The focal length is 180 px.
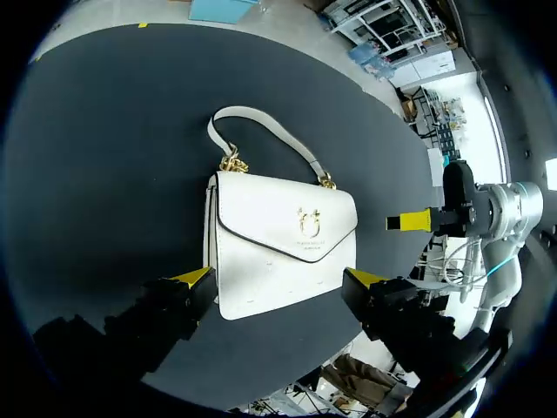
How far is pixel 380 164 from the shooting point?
1.450ft

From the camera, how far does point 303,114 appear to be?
11.29 inches

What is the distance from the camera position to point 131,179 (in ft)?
0.482

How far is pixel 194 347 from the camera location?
0.540ft

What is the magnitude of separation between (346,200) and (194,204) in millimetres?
203

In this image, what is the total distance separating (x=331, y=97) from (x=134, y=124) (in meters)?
0.369

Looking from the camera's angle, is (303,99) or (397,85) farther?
(397,85)

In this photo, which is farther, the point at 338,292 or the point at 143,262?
the point at 338,292

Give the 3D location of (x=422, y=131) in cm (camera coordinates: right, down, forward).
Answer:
(381.8, -200.8, 345.1)

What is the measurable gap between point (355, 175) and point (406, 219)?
15.7 centimetres

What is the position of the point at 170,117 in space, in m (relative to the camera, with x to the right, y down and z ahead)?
(-0.127, -0.106, 0.170)

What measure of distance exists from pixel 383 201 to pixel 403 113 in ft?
16.001

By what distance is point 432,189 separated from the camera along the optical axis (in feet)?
3.409

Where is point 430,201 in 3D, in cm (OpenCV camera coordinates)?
(104.7, -4.3, 94.9)

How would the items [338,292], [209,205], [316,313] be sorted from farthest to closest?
[338,292]
[316,313]
[209,205]

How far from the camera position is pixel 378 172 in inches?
16.79

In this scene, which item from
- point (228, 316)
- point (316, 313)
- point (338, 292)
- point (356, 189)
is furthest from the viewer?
point (356, 189)

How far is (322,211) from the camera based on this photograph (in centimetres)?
22.0

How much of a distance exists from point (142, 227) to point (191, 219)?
5.7 centimetres

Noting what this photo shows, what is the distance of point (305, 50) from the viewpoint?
1558mm

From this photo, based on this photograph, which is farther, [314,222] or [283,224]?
[314,222]

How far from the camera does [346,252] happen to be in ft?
0.800

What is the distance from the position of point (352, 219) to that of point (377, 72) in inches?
148.22
